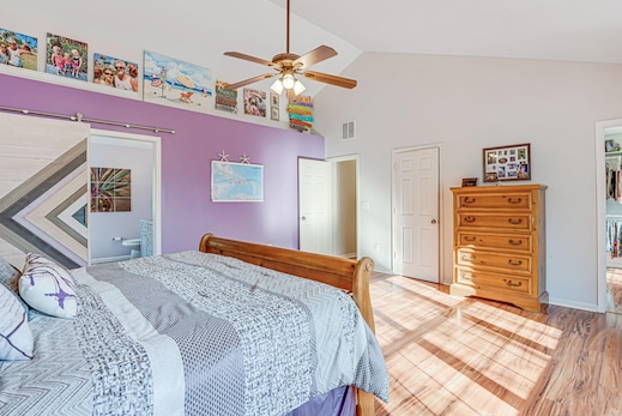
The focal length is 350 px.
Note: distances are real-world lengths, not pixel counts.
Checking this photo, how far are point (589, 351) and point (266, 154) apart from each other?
4.38 metres

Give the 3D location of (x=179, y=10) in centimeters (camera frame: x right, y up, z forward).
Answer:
(-144, 218, 386)

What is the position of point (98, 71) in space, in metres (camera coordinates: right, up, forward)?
(-2.37, 1.53, 3.99)

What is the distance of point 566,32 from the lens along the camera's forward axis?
2.76 m

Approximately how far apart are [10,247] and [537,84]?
5582 mm

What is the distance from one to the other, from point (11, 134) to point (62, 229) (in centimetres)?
100

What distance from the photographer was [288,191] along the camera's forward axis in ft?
18.5

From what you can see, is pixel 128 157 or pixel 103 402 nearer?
pixel 103 402

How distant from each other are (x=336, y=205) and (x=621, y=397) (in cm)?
478

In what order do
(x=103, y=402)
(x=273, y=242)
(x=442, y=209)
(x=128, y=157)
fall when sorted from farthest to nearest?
(x=128, y=157) → (x=273, y=242) → (x=442, y=209) → (x=103, y=402)

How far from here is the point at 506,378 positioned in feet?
7.17

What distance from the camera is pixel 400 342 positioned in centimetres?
279

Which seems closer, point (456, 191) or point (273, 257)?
point (273, 257)

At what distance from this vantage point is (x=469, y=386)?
2.12m

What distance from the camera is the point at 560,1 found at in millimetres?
2276

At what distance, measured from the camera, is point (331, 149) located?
5972 mm

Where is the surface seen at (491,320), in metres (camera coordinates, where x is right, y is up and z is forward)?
(1.70, -1.05, 3.21)

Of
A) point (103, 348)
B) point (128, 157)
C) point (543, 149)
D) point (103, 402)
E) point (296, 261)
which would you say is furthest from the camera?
point (128, 157)

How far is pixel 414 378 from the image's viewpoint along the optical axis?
88.4 inches

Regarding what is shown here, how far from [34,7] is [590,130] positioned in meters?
5.69

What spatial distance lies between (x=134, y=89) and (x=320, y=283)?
369cm

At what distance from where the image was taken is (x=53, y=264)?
71.7 inches

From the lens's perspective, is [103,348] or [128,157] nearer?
[103,348]
